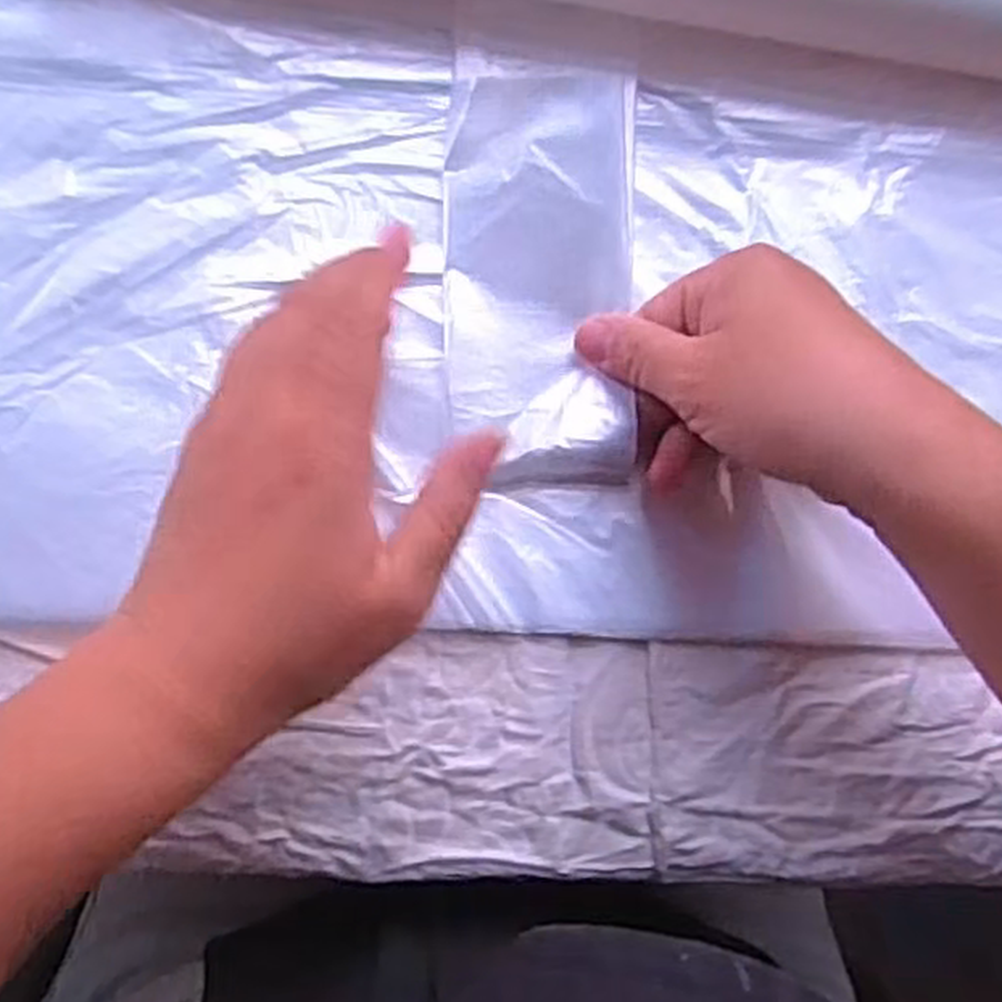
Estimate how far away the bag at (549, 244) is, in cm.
33.8
